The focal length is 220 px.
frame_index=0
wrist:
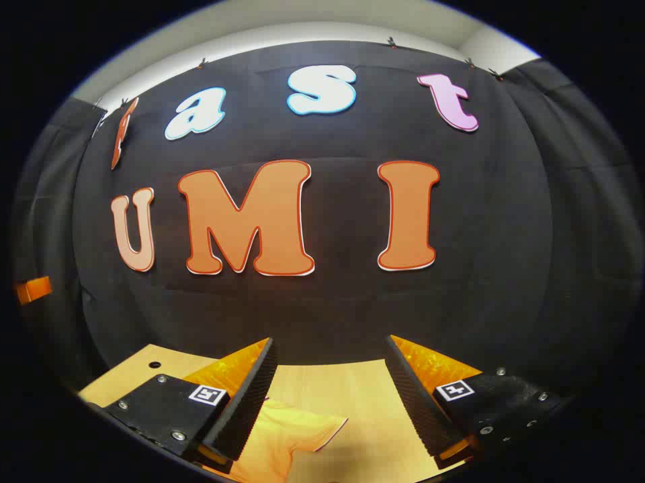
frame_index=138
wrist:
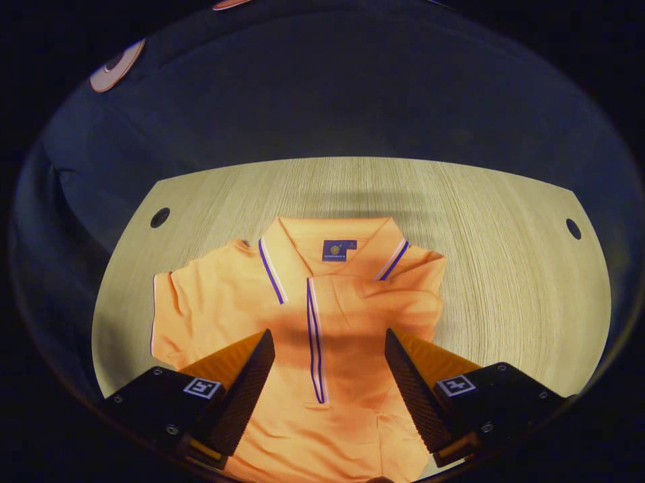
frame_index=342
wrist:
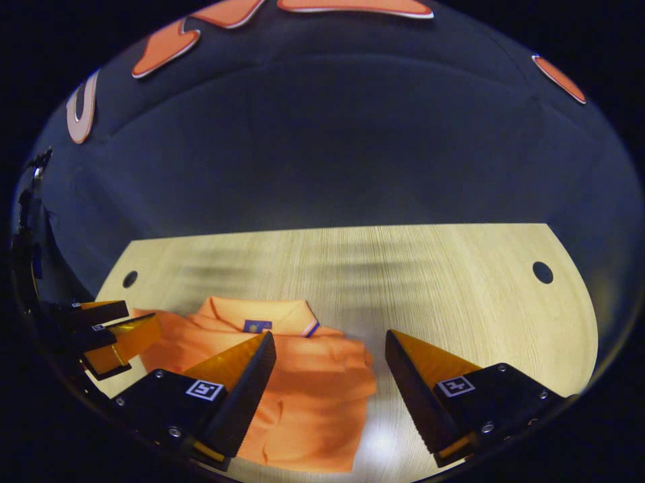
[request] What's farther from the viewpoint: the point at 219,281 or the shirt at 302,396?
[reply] The point at 219,281, by depth.
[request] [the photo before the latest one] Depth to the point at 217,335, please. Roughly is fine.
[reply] Approximately 20 cm.
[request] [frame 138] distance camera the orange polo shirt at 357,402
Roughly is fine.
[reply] 15 cm or so.
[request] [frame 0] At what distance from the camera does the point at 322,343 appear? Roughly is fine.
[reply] About 56 cm.
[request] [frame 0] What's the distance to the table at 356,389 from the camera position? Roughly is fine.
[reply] About 46 cm from the camera.
